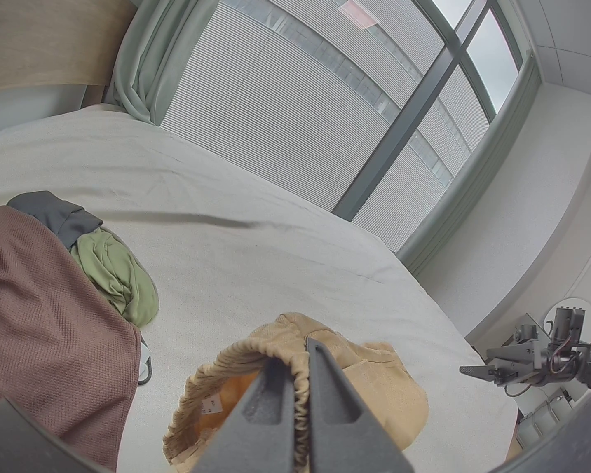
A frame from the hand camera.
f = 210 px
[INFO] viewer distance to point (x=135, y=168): 0.471 meters
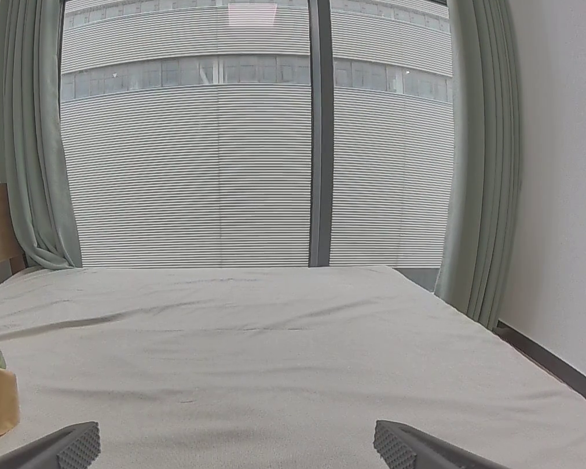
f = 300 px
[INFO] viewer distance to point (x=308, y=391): 0.536 meters
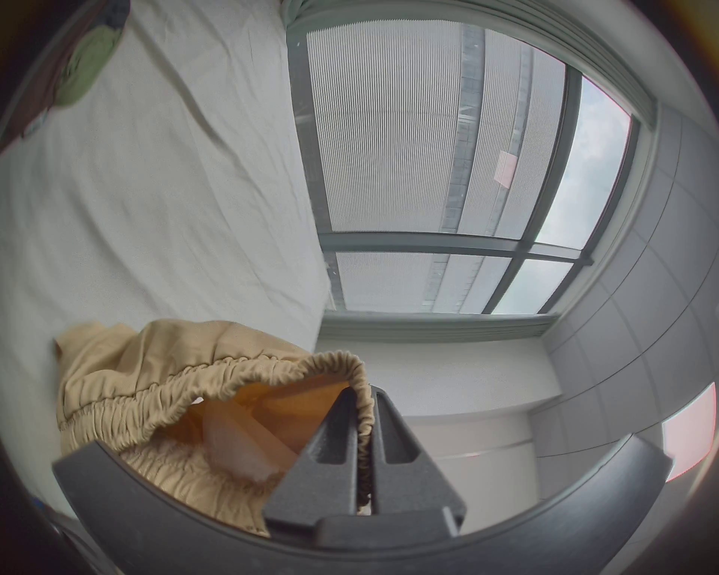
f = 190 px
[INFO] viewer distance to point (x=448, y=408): 1.575 meters
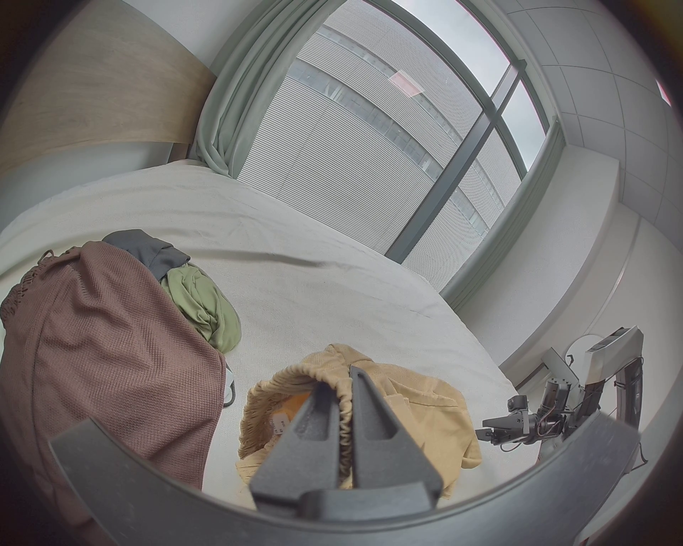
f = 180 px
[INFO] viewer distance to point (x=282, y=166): 1.019 meters
